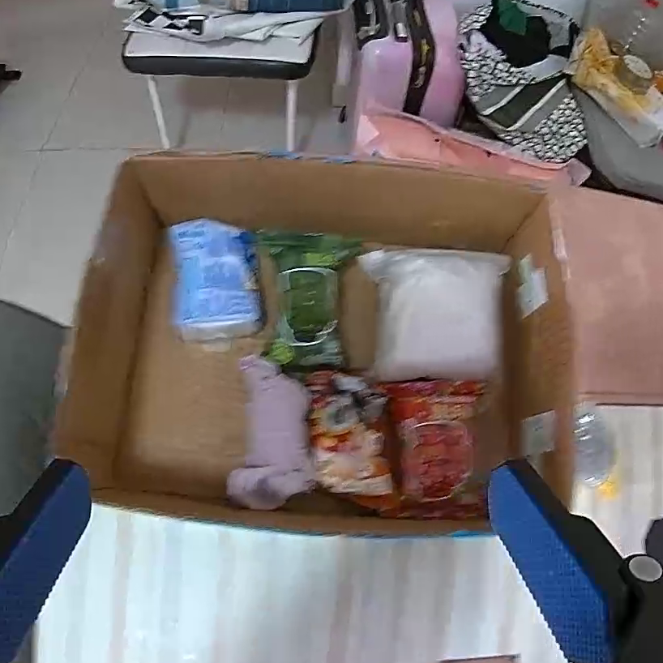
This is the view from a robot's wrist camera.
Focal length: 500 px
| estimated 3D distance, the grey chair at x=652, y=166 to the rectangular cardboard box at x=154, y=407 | 103cm |
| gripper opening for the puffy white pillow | 10cm |
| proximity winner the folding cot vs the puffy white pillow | the puffy white pillow |
